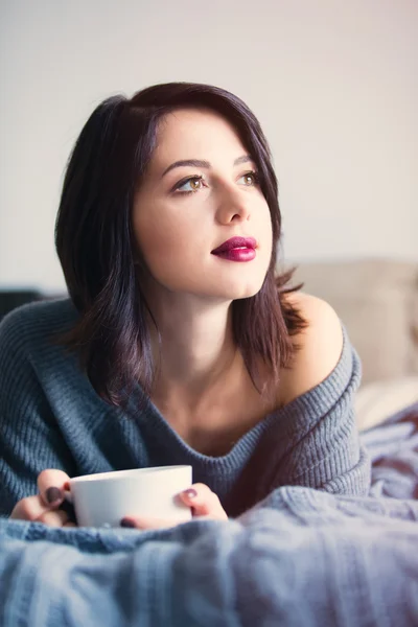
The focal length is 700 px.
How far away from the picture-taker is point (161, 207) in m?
0.84

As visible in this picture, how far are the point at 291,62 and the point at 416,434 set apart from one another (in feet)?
3.45

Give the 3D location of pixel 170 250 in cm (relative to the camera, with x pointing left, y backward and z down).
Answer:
(5, -83, -7)

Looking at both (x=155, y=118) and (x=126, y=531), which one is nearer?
(x=126, y=531)

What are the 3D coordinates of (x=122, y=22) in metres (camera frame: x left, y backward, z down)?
(0.23, -1.86, -0.78)

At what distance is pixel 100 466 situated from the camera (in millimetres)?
967

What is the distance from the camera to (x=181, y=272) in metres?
0.83

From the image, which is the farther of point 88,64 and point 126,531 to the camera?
point 88,64

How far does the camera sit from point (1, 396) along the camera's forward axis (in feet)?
3.21

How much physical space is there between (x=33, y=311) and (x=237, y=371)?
1.02 ft

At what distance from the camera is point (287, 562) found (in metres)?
0.42

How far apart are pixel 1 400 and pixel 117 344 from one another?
203 millimetres

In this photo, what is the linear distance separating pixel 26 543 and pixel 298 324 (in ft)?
1.88

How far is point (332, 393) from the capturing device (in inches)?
36.0

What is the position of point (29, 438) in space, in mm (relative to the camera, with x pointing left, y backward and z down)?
(242, -942, 168)

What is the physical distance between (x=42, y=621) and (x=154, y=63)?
1.67 metres

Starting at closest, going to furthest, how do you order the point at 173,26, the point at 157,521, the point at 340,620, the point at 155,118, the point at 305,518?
1. the point at 340,620
2. the point at 305,518
3. the point at 157,521
4. the point at 155,118
5. the point at 173,26

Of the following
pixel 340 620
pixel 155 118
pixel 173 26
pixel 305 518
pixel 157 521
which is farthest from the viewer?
pixel 173 26

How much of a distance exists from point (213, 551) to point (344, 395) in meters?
0.51

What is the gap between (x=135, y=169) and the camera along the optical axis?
0.84 m

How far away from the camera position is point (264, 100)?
183cm

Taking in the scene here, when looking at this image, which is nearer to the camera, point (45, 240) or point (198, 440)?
point (198, 440)

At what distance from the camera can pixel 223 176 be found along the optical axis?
831 millimetres
